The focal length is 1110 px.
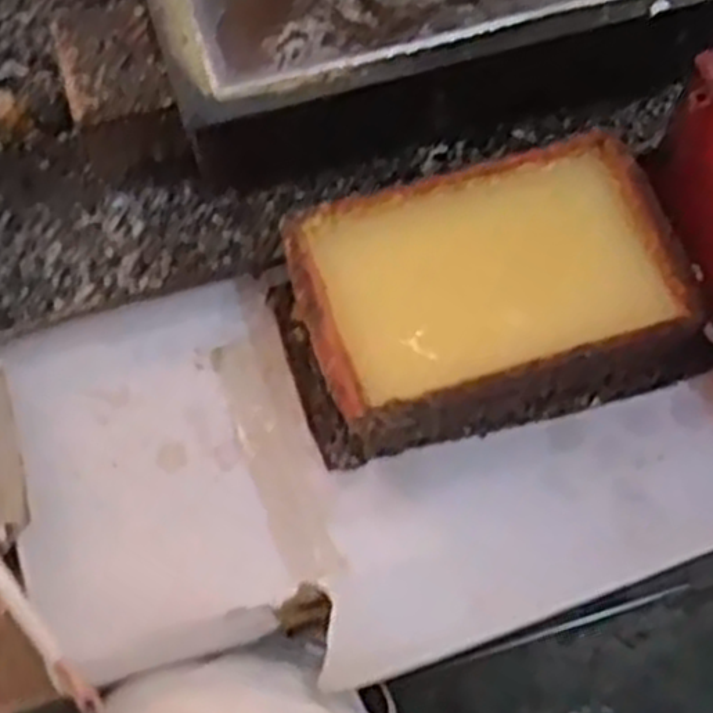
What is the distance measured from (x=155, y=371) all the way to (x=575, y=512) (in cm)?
24.9

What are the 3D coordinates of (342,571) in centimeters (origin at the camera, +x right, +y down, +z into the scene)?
(-0.7, 11.2, 58.3)

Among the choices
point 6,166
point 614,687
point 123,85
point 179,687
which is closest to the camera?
point 179,687

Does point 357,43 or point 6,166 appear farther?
point 6,166

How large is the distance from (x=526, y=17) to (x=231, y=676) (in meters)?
0.41

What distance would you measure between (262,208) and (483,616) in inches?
10.95

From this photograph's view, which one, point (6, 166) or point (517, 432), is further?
point (6, 166)

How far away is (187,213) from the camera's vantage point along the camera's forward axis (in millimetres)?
680

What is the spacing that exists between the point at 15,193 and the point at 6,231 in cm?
2.9

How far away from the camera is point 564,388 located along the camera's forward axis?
597 mm

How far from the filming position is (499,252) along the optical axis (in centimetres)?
60.9

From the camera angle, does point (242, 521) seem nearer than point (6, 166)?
Yes

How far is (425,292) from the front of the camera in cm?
60.7

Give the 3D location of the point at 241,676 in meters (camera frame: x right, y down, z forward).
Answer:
(-0.060, 0.169, 0.592)

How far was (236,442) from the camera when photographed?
622 millimetres

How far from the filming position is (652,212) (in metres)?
0.60

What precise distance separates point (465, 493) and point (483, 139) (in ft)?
0.77

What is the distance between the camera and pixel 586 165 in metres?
0.62

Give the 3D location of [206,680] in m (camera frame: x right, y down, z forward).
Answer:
(-0.078, 0.169, 0.586)

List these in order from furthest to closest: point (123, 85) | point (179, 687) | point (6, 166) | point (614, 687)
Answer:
point (614, 687)
point (6, 166)
point (123, 85)
point (179, 687)

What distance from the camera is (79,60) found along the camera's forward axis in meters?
0.65

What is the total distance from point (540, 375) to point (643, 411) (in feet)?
0.27

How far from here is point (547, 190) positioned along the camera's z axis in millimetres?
613
